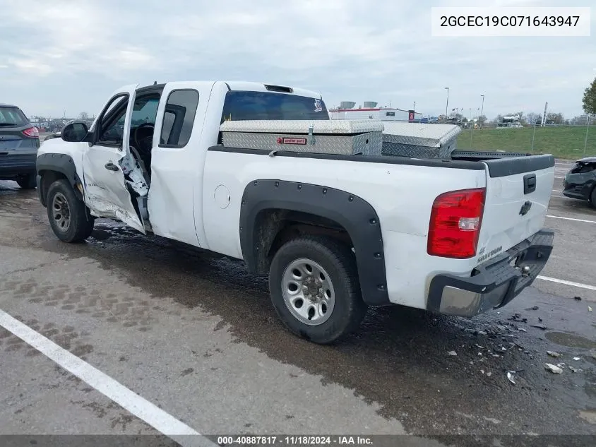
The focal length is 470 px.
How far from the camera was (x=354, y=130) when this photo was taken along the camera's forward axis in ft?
11.1

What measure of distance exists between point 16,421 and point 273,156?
2386 millimetres

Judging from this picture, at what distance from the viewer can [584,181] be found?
9964 mm

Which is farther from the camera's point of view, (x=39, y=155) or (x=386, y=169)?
(x=39, y=155)

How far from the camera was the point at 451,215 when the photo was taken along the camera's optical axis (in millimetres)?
2835

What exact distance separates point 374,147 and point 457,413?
2038mm

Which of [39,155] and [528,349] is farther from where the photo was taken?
[39,155]

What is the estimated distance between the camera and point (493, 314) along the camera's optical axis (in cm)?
444

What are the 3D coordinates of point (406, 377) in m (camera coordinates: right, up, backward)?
(0.76, -1.07, -3.30)

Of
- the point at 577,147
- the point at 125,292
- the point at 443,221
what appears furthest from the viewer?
the point at 577,147

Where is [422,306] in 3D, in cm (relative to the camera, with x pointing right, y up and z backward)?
(81, -54, -308)

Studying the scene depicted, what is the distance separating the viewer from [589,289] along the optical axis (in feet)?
16.9

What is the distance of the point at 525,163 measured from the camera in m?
3.32

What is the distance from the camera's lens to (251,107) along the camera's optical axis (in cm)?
464

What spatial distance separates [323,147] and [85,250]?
13.2ft

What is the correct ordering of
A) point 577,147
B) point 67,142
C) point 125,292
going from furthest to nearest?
1. point 577,147
2. point 67,142
3. point 125,292

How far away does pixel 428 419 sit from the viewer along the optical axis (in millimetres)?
2837

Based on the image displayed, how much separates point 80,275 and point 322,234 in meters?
3.05

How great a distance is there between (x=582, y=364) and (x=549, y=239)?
101cm

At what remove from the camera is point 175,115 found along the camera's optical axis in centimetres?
454

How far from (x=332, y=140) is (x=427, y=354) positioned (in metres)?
1.78

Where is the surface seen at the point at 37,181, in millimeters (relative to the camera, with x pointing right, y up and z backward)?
(-3559, 570, -6479)

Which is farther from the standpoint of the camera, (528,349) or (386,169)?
(528,349)
